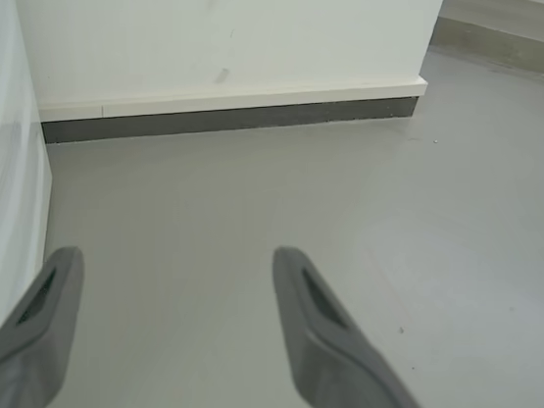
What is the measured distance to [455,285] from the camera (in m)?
0.683

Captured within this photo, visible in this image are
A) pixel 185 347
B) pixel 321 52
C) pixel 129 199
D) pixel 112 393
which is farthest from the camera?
pixel 321 52

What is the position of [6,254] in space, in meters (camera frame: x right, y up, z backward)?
(-0.255, -0.048, -0.428)

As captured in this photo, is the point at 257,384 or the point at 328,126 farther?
the point at 328,126

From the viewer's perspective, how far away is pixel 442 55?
124.0cm

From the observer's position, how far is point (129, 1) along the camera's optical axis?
733 millimetres

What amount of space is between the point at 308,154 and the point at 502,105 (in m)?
0.454

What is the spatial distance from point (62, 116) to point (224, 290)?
44.2 cm

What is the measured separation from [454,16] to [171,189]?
914 mm

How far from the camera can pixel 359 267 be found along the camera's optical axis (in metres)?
0.687

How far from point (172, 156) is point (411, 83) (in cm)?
45.6

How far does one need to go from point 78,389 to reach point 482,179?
0.712m

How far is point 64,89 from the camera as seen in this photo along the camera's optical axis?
0.786m

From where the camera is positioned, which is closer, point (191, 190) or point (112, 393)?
point (112, 393)

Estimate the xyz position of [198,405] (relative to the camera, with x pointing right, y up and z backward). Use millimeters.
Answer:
(-76, -212, -494)

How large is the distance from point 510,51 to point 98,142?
3.197 ft

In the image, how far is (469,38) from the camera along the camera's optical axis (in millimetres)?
1290

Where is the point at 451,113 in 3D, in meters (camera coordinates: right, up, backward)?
(0.340, 0.175, -1.038)

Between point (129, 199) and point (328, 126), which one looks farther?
point (328, 126)

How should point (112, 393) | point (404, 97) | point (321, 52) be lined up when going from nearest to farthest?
1. point (112, 393)
2. point (321, 52)
3. point (404, 97)

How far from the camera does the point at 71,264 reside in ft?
0.318

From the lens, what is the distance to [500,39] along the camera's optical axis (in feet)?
4.134

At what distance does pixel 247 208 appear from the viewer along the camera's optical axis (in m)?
0.754
